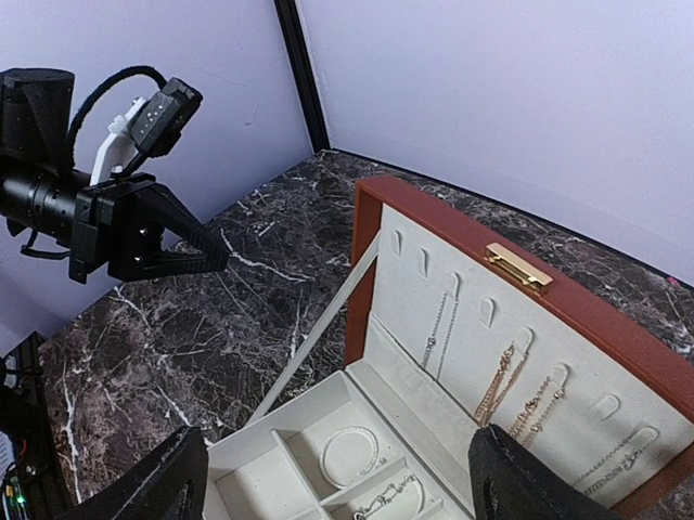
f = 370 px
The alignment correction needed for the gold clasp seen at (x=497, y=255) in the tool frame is 6.8 cm right and 2.5 cm up.
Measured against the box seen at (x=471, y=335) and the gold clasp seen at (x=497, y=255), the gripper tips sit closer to the gold clasp.
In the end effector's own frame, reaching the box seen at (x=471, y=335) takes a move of 7.5 cm right, 3.6 cm down and 9.9 cm forward.
